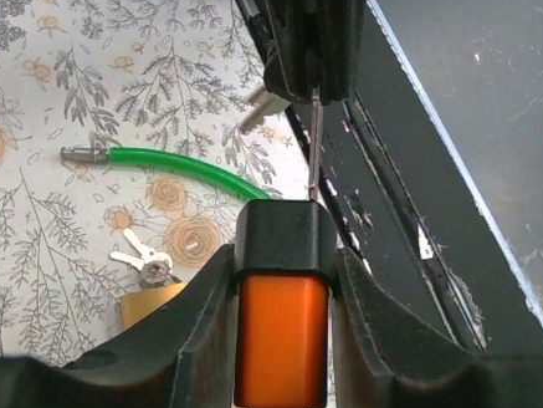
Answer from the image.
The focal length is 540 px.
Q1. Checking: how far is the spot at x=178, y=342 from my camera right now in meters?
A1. About 0.083 metres

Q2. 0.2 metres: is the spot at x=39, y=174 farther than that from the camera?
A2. Yes

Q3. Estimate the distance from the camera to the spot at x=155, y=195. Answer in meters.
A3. About 0.399 metres

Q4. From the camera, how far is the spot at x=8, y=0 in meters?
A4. About 0.433 metres

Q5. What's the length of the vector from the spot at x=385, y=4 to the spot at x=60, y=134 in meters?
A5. About 0.325 metres

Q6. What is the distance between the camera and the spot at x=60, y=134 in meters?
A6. About 0.401 metres

